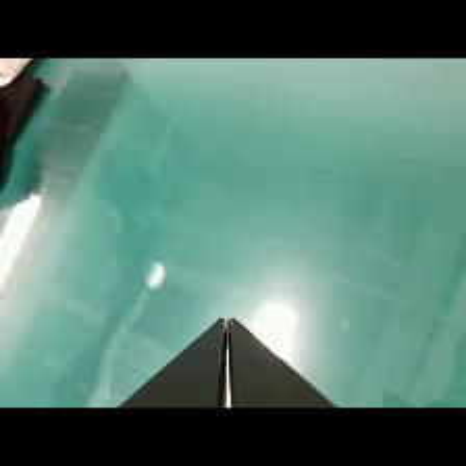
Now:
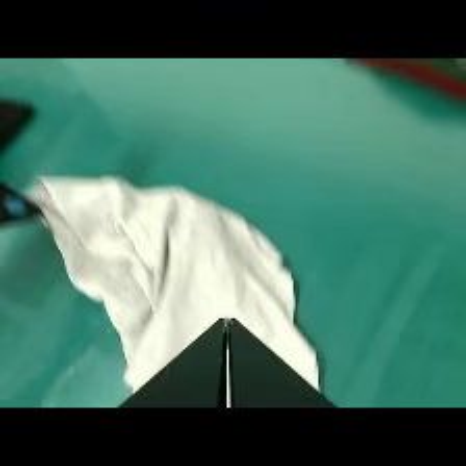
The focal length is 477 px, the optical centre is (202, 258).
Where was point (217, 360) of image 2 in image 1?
on the gripper
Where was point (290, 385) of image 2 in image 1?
on the gripper
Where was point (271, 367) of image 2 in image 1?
on the gripper
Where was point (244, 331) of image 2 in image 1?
on the gripper
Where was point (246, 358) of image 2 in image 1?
on the gripper
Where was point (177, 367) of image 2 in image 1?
on the gripper
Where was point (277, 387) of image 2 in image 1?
on the gripper
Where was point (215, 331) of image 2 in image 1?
on the gripper
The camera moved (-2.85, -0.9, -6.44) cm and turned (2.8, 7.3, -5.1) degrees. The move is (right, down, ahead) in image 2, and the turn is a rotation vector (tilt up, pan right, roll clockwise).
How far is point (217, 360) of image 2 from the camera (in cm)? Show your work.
Same point in image 1: it moves with the camera, so can't triangulate
Depth by eye ≈ 13.3 cm
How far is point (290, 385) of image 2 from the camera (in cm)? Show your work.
Same point in image 1: it moves with the camera, so can't triangulate
Depth by eye ≈ 11.3 cm
